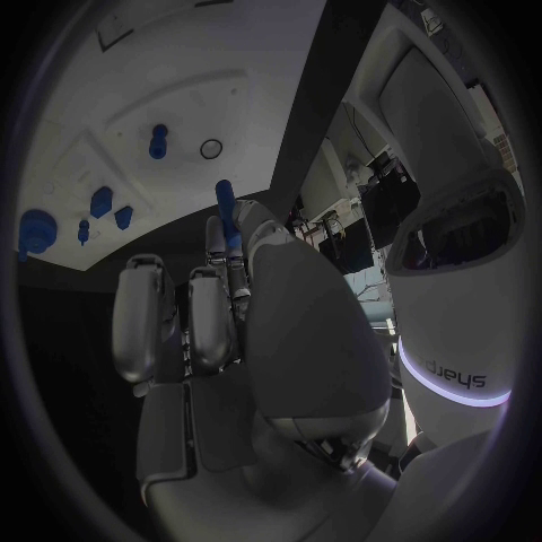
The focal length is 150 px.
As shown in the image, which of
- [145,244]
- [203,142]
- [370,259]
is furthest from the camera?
[370,259]

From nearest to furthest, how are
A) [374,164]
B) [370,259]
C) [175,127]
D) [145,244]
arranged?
[175,127], [145,244], [374,164], [370,259]

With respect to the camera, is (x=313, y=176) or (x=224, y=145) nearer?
(x=224, y=145)

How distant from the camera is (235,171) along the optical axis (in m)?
0.170

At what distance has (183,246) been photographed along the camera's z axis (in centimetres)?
30.1

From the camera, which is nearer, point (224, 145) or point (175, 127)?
point (175, 127)

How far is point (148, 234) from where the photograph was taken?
0.199 metres

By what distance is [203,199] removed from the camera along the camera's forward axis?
0.193 meters

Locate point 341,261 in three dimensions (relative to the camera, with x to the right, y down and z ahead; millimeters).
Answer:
(647, -67, 1230)

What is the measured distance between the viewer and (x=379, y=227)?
902 millimetres

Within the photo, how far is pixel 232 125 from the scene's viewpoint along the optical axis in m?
0.112

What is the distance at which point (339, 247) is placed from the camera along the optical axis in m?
1.246

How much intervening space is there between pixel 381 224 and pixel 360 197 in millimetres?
331

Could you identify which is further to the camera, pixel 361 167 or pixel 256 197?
pixel 361 167

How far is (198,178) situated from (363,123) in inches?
38.88

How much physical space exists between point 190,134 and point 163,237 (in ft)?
0.601

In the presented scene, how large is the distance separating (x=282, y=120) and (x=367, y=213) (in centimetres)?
118.8

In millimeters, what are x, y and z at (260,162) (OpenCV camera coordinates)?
(-9, -112, 175)

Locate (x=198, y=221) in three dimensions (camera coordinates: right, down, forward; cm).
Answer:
(-12.0, -6.9, 24.3)

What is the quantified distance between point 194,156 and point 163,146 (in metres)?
0.047

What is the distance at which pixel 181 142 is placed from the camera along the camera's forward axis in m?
0.101

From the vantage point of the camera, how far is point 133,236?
0.180 m

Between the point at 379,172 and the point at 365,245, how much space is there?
1.587ft
